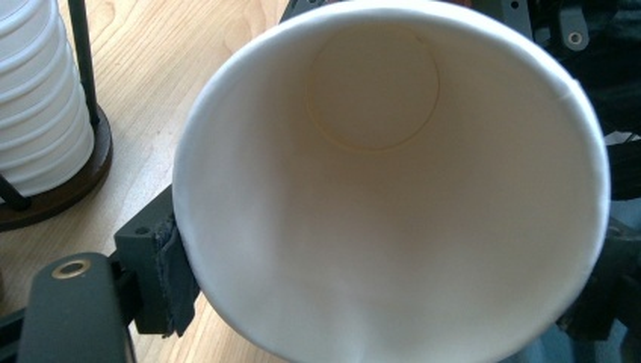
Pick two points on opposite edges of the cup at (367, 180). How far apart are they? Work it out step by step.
Physical size ~ 7.7 cm
Edge pixels: (174, 179), (608, 182)
Size in pixels = sqrt((608 - 174)**2 + (182 - 179)**2) = 434 px
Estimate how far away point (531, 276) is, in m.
0.07
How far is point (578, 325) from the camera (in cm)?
6.4
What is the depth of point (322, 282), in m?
0.09
